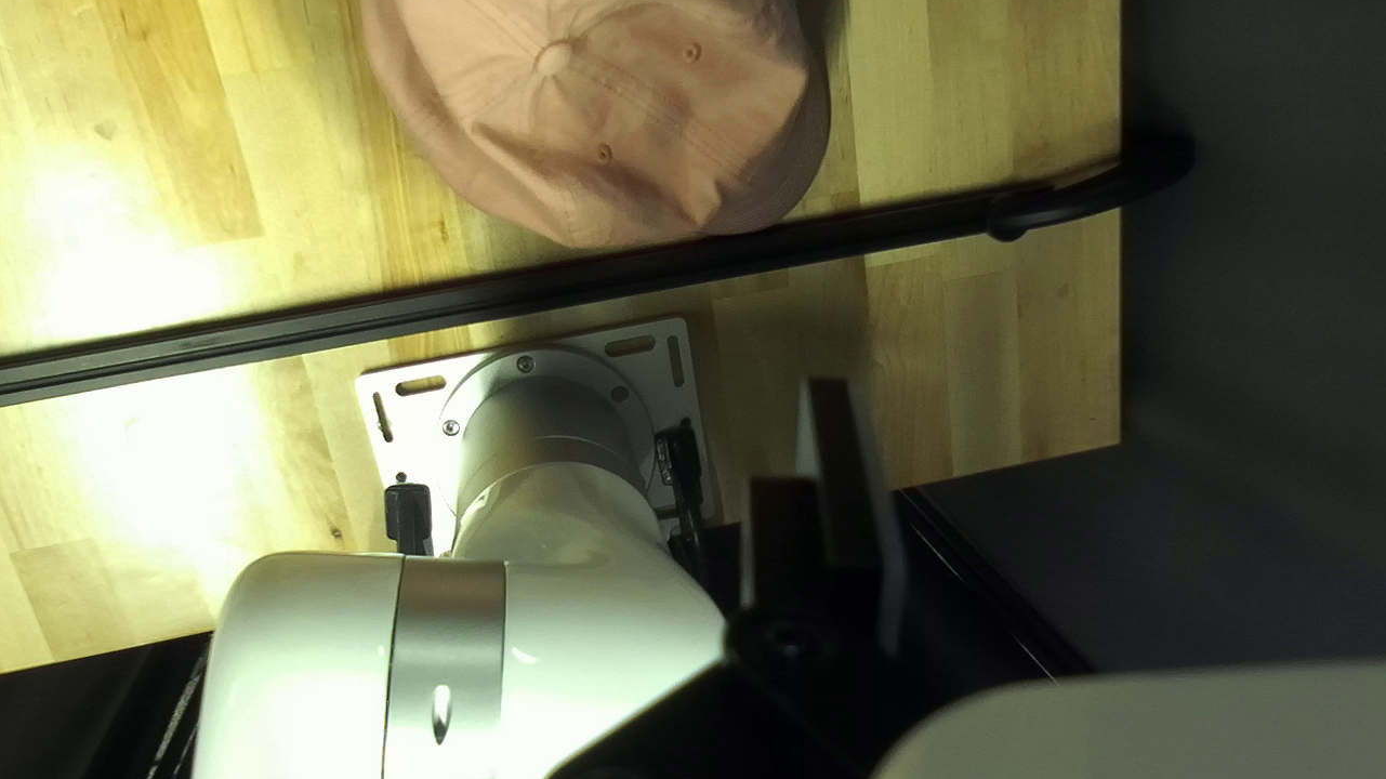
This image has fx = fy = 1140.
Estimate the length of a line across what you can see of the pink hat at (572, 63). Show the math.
True span ~ 19.1 cm
Opposite edges: (371, 63), (817, 63)
Apparent span = 817 - 371 = 446 px
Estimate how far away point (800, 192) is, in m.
0.597
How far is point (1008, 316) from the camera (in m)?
0.689
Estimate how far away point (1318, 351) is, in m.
0.556
